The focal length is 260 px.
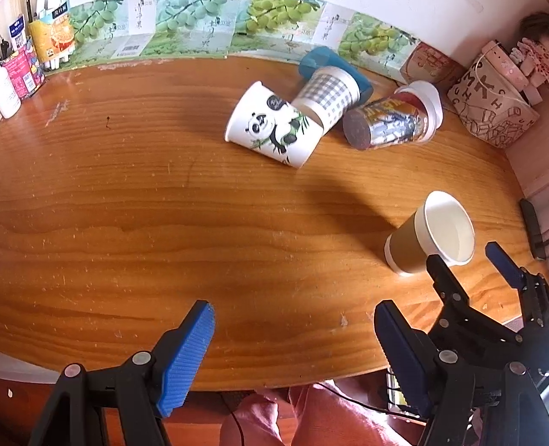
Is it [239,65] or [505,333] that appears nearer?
[505,333]

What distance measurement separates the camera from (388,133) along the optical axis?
281mm

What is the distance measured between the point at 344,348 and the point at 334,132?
259 millimetres

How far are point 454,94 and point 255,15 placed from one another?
1.596 feet

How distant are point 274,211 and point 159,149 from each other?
0.144 metres

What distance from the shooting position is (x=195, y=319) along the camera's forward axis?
10.0 cm

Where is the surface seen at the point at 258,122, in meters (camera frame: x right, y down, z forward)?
(-0.016, -0.094, 0.233)

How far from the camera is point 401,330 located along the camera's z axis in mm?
85

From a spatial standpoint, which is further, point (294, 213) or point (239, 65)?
point (239, 65)

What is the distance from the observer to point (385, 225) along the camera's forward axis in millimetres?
280

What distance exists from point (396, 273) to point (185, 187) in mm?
236

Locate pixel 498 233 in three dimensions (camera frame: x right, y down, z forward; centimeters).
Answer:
(39.3, 1.2, 33.7)

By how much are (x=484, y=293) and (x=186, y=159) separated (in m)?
0.425

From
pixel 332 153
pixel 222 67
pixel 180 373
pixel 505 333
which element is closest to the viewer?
pixel 180 373

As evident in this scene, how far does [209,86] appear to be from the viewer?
31.8cm

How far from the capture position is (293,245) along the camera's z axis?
0.246 m

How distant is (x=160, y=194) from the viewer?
0.240 meters

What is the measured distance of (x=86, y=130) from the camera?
253mm

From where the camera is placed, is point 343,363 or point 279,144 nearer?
point 343,363

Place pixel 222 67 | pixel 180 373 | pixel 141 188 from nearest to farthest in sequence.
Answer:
pixel 180 373
pixel 141 188
pixel 222 67

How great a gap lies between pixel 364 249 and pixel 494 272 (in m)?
0.256

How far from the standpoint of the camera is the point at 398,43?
0.405 m

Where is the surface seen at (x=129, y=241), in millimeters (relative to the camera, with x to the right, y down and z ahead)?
(-133, 16, 214)
